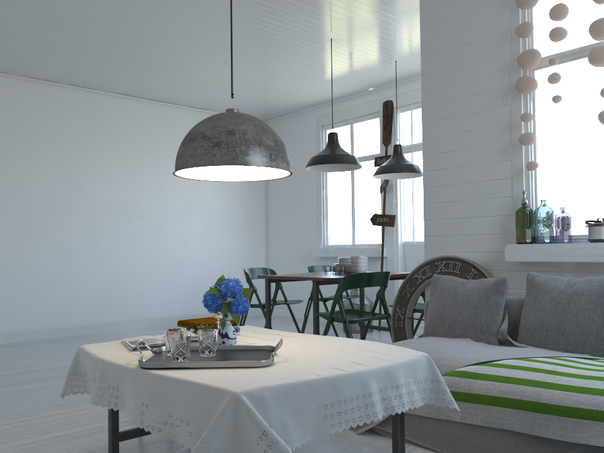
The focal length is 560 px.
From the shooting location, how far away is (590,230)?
3.94 m

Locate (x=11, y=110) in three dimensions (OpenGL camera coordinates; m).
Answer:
(-4.00, 1.59, -7.66)

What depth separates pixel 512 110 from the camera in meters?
4.51

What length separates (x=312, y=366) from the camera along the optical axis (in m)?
2.33

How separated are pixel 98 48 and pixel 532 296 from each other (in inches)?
222

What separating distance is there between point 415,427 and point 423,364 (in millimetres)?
987

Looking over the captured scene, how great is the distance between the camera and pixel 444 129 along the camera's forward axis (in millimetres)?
4986

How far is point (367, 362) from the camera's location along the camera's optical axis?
7.97ft

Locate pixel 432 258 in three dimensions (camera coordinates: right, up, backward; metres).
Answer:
(1.16, -0.28, -4.97)

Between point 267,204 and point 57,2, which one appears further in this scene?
point 267,204

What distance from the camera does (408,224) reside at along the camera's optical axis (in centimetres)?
822

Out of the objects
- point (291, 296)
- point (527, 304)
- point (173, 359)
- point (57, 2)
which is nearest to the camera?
point (173, 359)

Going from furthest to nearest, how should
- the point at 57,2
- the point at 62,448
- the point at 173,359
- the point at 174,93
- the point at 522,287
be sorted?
the point at 174,93
the point at 57,2
the point at 522,287
the point at 62,448
the point at 173,359

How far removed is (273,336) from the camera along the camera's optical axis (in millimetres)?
3184

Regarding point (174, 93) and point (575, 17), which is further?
point (174, 93)

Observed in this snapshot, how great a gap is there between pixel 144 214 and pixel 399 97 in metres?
4.35

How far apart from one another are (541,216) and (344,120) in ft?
13.4

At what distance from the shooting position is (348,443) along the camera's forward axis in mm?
3449

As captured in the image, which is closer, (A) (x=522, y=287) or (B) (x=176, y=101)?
(A) (x=522, y=287)

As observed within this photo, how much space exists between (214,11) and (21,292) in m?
4.69

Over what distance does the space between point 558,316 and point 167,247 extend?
676 centimetres

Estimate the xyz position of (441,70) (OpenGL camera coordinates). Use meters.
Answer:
(1.24, 1.38, -5.02)

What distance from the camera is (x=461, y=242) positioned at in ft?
15.9
